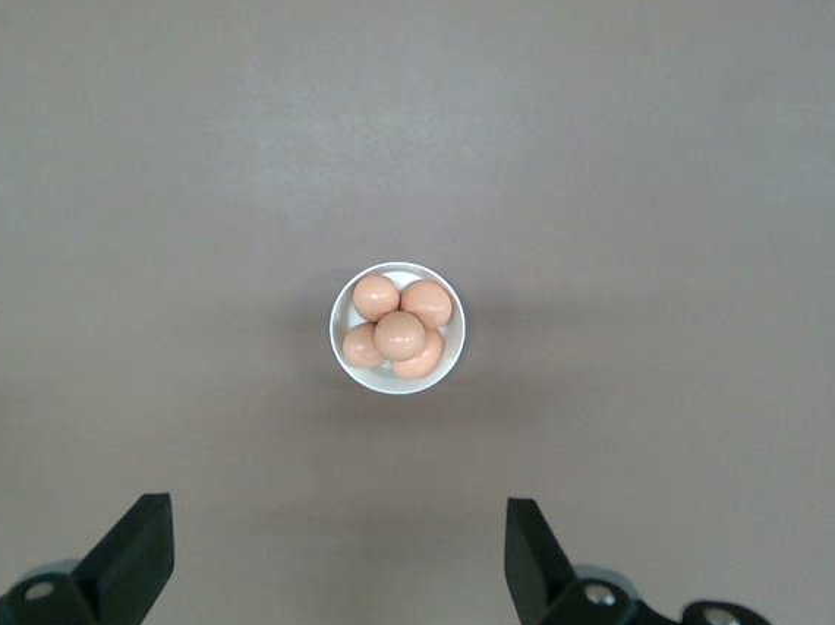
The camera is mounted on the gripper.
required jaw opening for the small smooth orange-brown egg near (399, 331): 4.1 centimeters.
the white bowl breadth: 12.0 centimeters.
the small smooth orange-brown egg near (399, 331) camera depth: 46.5 centimeters.
